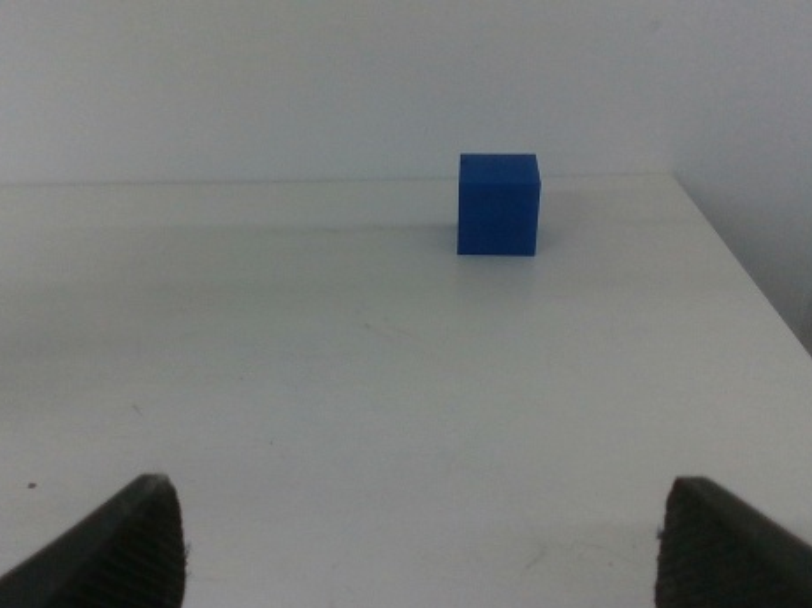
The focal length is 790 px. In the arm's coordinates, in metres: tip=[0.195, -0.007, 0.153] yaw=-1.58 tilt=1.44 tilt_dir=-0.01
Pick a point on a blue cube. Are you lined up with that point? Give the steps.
Blue cube: pixel (498, 204)
Going straight down, the gripper lands: below the picture
Gap right in the picture ≈ 0.063 m
Gap up in the picture ≈ 0.384 m
Picture right, in the arm's axes = (cos(yaw), sin(yaw)) = (cos(-1.58), sin(-1.58)) = (-0.009, -1.000)
Picture up, in the arm's axes = (-sin(yaw), cos(yaw)) = (1.000, -0.009)
Move = gap right × picture right + gap up × picture up = 0.063 × (-0.009, -1.000) + 0.384 × (1.000, -0.009) = (0.383, -0.066) m
Target = tip + move = (0.195, -0.007) + (0.383, -0.066) = (0.578, -0.073) m
Distance to move = √(0.383² + (-0.066)²) = 0.389 m
Lined up (within 0.02 m)? 0.389 ≥ 0.02, so no
